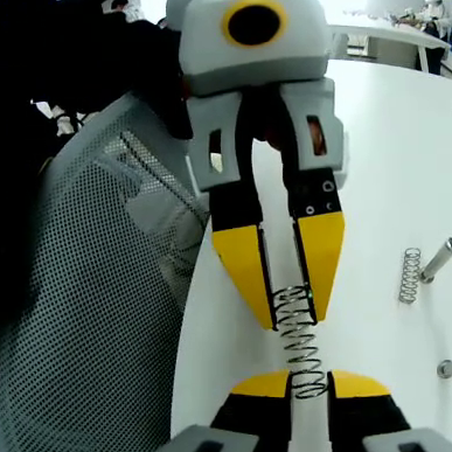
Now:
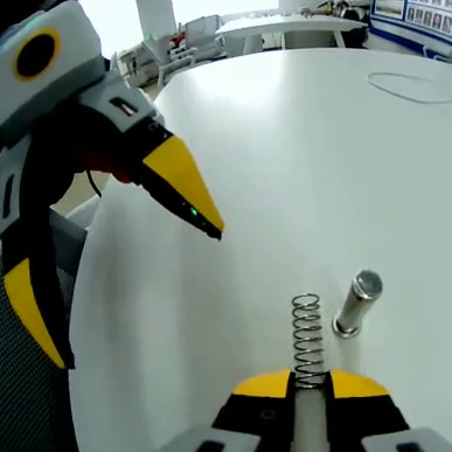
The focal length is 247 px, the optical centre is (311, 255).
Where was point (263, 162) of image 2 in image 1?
[378, 165]
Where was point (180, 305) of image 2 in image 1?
hidden
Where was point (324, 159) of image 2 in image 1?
[418, 174]
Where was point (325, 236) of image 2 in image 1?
[416, 223]
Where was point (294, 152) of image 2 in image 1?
[399, 163]
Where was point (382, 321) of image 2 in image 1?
[442, 279]
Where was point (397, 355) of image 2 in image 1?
[448, 301]
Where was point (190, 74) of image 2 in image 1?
hidden
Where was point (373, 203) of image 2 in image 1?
[446, 211]
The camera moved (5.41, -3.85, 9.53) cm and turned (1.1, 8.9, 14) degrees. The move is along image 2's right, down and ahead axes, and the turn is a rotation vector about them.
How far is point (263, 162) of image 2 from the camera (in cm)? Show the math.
Same point in image 1: (378, 165)
Lens distortion: too large to triangulate
Depth ≈ 21.2 cm
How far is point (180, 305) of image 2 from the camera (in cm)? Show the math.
Same point in image 1: hidden, so can't triangulate
Depth ≈ 14.2 cm
